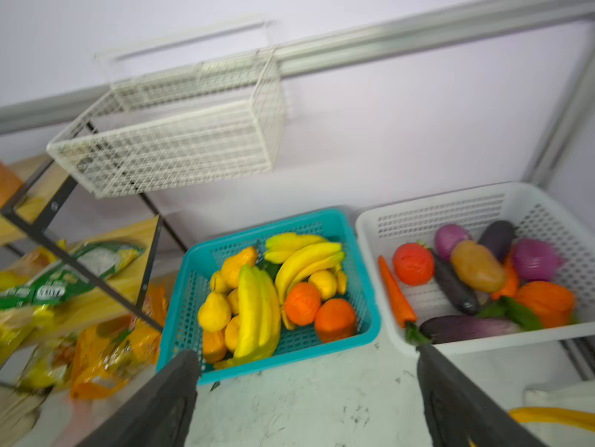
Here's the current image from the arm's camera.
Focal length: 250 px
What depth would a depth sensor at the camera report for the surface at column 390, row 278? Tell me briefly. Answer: Estimated at 0.487 metres.
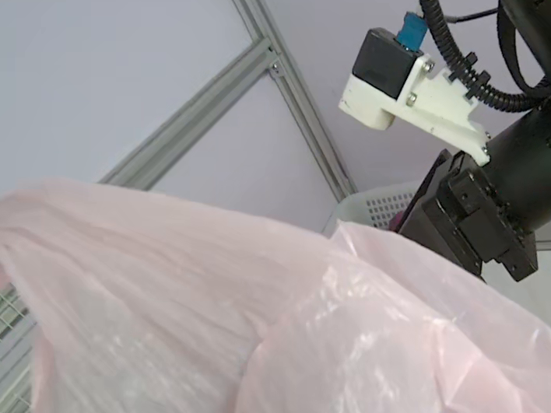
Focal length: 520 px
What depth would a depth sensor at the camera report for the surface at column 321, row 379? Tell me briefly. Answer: Estimated at 0.105 metres.
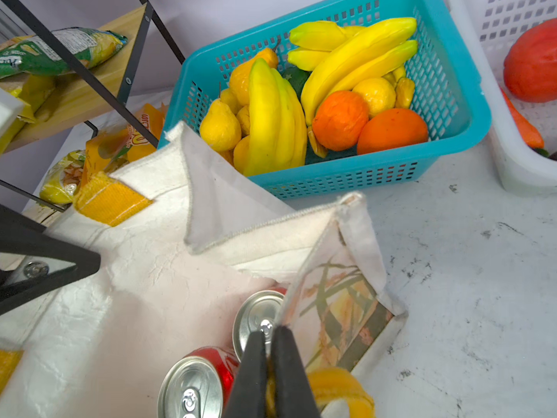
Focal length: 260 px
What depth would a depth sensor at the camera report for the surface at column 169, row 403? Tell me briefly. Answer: Estimated at 0.198 metres.
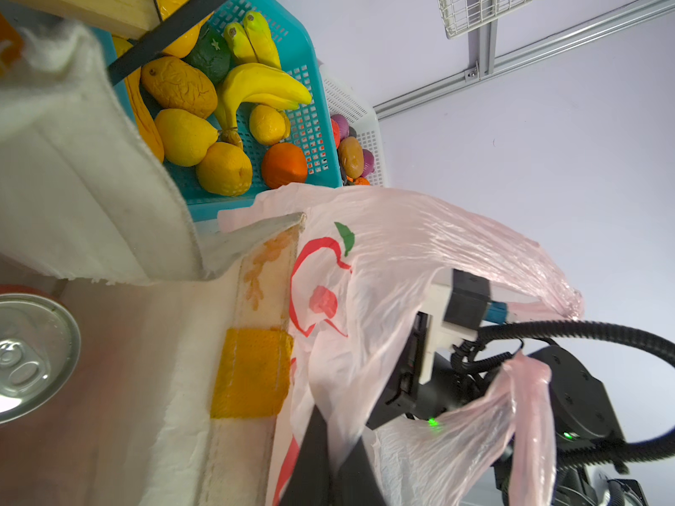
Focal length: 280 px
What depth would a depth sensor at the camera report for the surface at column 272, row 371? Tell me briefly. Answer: Estimated at 0.154 metres.
